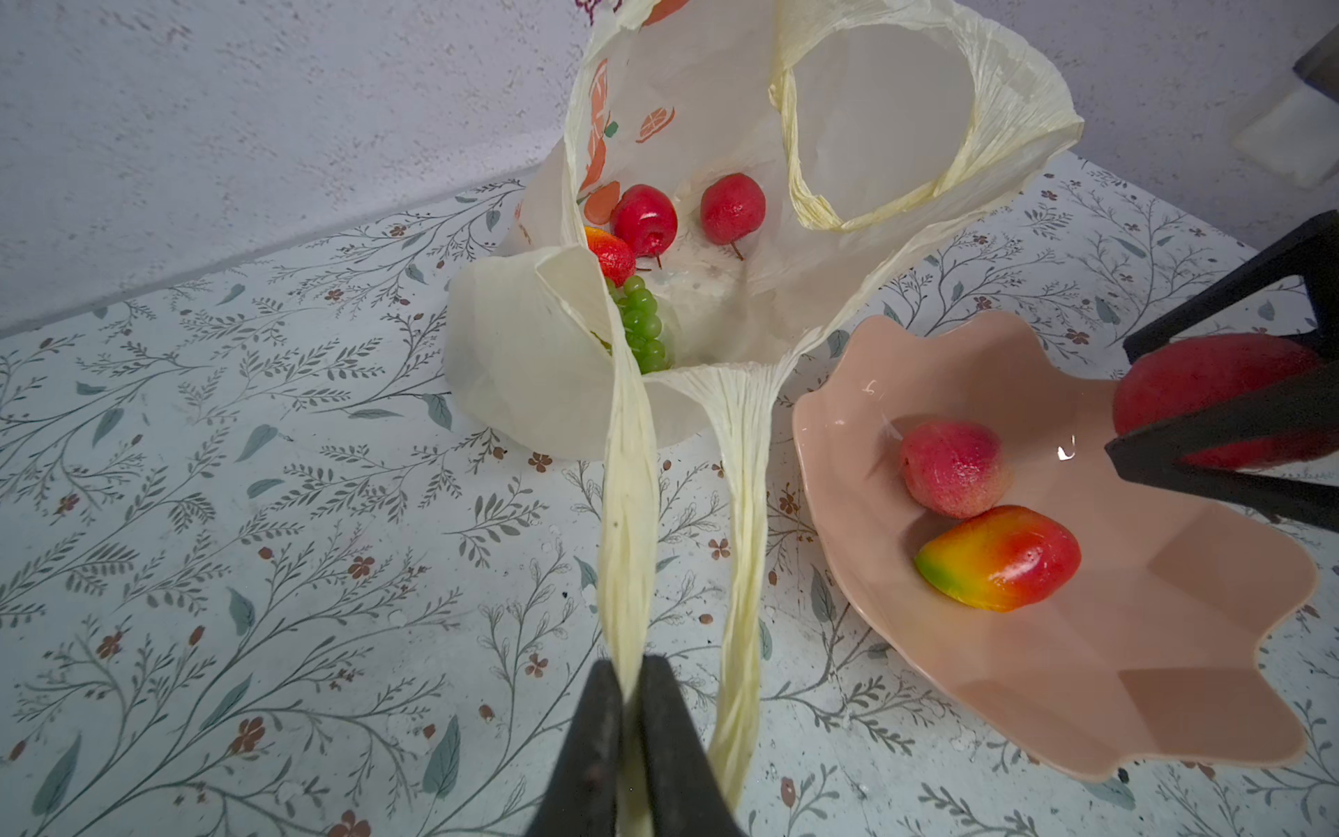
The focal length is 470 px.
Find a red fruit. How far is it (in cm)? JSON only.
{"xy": [644, 216], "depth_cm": 40.1}
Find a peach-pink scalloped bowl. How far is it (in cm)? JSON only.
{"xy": [1109, 675], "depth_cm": 23.8}
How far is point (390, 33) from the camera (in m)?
0.41
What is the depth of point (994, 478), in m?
0.27
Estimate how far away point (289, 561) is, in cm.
29.2
